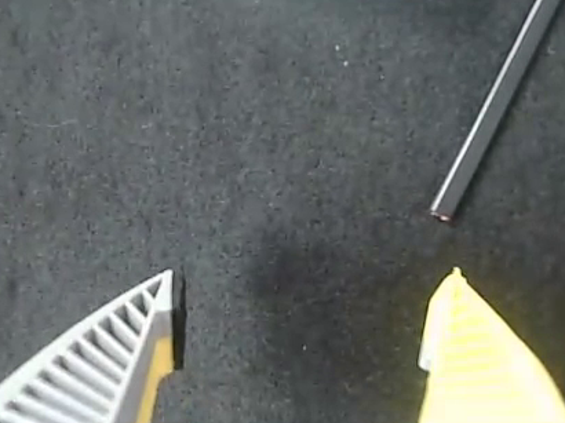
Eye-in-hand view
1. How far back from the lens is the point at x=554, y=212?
128 mm
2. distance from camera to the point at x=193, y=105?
145 mm
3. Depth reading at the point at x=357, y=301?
134 mm
